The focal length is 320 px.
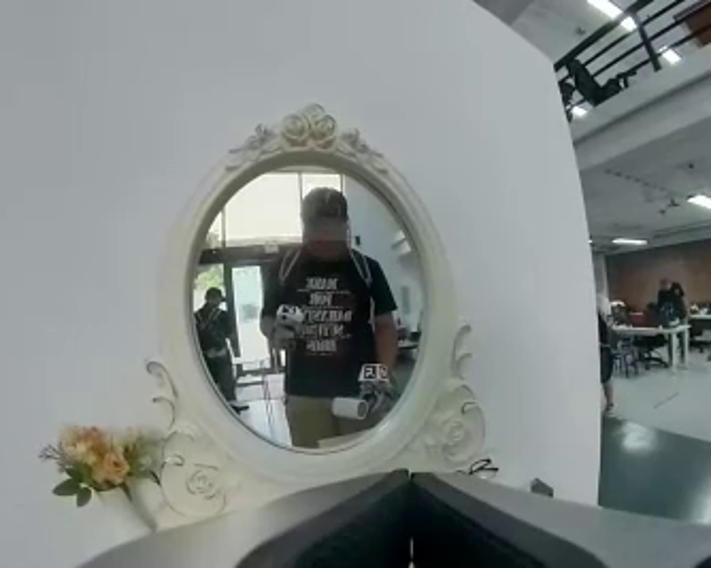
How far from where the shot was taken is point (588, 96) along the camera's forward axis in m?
2.649

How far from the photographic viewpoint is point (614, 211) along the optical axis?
3.930 meters

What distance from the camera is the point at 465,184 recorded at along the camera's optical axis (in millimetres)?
683

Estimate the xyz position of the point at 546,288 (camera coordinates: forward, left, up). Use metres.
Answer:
(0.722, -0.478, -0.003)

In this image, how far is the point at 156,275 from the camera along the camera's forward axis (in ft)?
1.687

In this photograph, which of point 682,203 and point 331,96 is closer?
point 331,96

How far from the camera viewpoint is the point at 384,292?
63.8 cm

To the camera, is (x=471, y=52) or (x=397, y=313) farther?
(x=471, y=52)

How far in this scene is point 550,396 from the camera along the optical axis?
27.09 inches

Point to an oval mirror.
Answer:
(309, 309)

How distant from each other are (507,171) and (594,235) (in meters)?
5.033

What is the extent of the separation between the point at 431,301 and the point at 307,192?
32.4cm

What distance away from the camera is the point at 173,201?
0.531m

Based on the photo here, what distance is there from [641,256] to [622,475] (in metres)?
4.757

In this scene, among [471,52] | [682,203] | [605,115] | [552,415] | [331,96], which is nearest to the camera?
[331,96]

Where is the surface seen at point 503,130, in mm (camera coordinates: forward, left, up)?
(742, -369, 406)

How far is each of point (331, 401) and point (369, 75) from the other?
2.266 ft

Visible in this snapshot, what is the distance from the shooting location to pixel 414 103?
672mm
